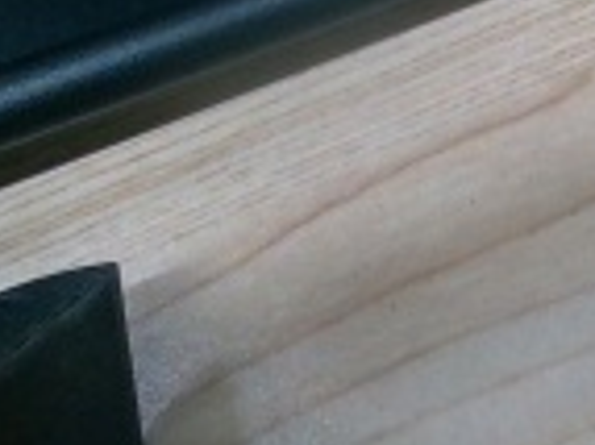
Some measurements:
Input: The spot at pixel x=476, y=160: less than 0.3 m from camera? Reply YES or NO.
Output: YES.
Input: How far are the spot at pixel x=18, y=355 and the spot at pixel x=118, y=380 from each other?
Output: Approximately 0.016 m.
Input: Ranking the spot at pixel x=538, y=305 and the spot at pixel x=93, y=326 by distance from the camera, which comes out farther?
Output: The spot at pixel x=538, y=305.
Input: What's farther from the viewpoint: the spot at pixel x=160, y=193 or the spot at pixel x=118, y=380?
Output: The spot at pixel x=160, y=193.
